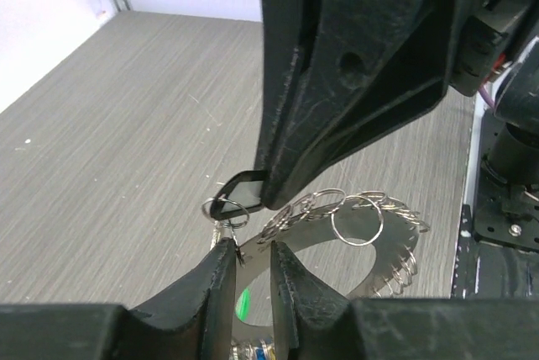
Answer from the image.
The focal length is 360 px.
**What is the projected distance from the fingertips to the black tag at (238,191) along the approach direction? Reply in plain English.**
About 0.8 centimetres.

